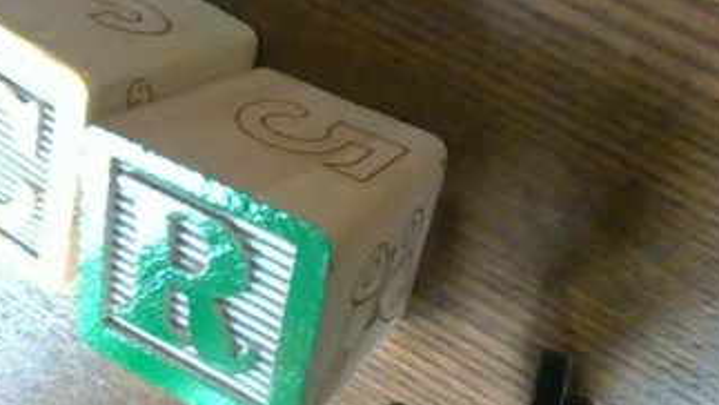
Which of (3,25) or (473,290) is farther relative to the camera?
(473,290)

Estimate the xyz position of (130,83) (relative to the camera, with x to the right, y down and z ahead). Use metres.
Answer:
(-0.024, -0.013, 0.079)

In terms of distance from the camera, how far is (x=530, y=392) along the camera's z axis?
0.100 metres

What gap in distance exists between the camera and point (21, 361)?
15.5cm

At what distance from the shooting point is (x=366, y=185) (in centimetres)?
7.8

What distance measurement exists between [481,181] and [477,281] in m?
0.015

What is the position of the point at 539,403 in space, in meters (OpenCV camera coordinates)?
(0.023, 0.026, 0.092)

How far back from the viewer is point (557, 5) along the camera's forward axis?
0.079 m

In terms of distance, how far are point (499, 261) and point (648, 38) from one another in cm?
3.4

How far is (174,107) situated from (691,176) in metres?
0.059

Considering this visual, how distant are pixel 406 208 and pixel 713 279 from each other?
37mm

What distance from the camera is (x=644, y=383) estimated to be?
91 millimetres

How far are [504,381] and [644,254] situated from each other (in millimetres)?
29

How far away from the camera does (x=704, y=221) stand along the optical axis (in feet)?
0.261

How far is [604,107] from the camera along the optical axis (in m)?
0.080

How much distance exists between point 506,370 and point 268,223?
47mm

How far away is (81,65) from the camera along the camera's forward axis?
0.249 feet

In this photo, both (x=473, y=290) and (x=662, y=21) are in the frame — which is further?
(x=473, y=290)

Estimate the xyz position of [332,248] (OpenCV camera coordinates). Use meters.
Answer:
(-0.002, 0.004, 0.070)

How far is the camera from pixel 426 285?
0.101 meters
